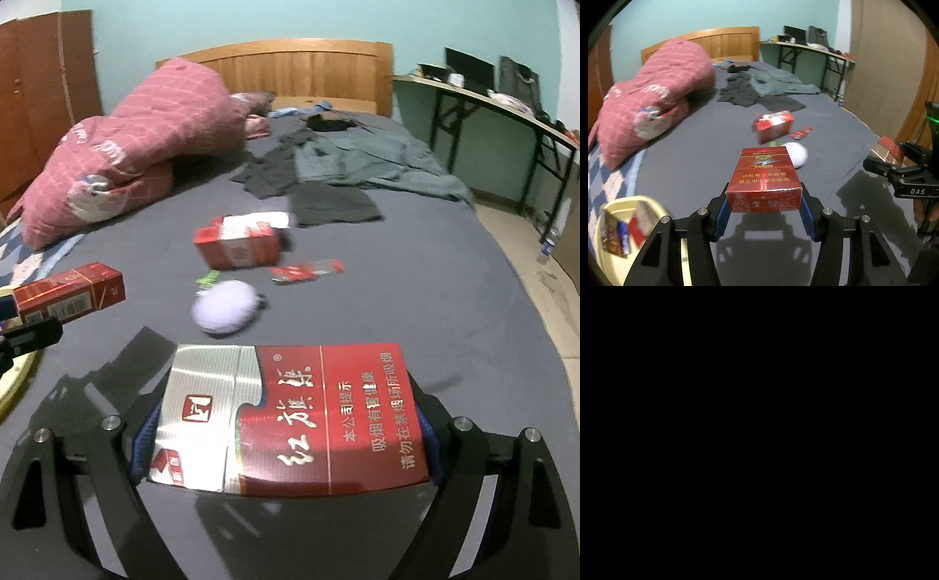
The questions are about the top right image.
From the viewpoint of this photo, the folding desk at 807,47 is 4 feet away.
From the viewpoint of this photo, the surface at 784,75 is 3 feet away.
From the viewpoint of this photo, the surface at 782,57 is 5 feet away.
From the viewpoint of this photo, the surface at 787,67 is 5 feet away.
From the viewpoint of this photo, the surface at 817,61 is 6 feet away.
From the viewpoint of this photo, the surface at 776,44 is 5 feet away.
